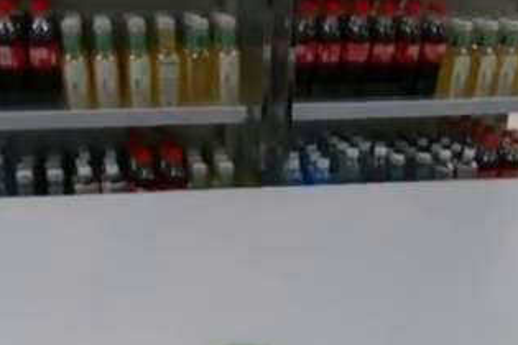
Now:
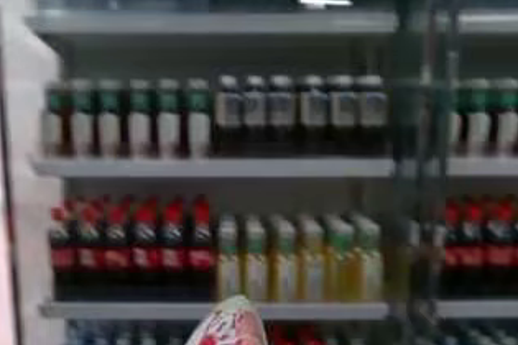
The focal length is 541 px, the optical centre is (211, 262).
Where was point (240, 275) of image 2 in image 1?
[89, 76]
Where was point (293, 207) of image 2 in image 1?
[148, 7]
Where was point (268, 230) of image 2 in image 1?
[117, 24]
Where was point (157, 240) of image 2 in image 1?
out of view
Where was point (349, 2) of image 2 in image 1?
out of view
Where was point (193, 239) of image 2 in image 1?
[30, 34]
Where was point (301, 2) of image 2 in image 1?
out of view
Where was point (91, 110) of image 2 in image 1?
out of view
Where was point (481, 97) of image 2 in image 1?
out of view
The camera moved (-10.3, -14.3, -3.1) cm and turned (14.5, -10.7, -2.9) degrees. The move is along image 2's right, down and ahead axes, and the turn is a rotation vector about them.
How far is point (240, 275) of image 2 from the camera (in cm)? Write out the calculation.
In image 1: (89, 76)
Lens distortion: small
Corrected for the turn = (89, 76) rotated by (-14.5, 10.7, 2.9) degrees = (202, 219)
Disparity in y = 219 − 275 = -56 px
Pixels from centre = 219 − 262 = -43 px
Depth = (focal length × move down − pixels from centre × move ahead) / disparity = (541 × (-14.3) − (-43) × (-3.1)) / (-56) = (-7736.3 − 133.3) / (-56) = -7869.6 / (-56) = 140.5 cm
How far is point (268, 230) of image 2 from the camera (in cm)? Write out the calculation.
In image 1: (117, 24)
Lens distortion: small
Corrected for the turn = (117, 24) rotated by (-14.5, 10.7, 2.9) degrees = (230, 175)
Disparity in y = 175 − 230 = -55 px
Pixels from centre = 175 − 262 = -87 px
Depth = (focal length × move down − pixels from centre × move ahead) / disparity = (541 × (-14.3) − (-87) × (-3.1)) / (-55) = (-7736.3 − 269.7) / (-55) = -8006 / (-55) = 145.6 cm
